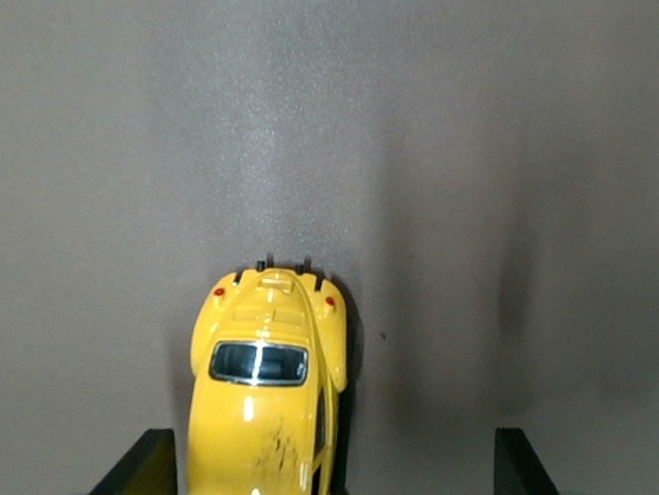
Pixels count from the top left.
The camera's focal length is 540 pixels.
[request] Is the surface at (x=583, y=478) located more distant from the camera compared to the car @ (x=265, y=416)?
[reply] Yes.
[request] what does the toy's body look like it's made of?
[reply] Glossy painted metal or plastic
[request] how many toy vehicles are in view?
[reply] There is one toy vehicle in view.
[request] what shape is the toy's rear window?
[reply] It's a wide rectangle with rounded corners.
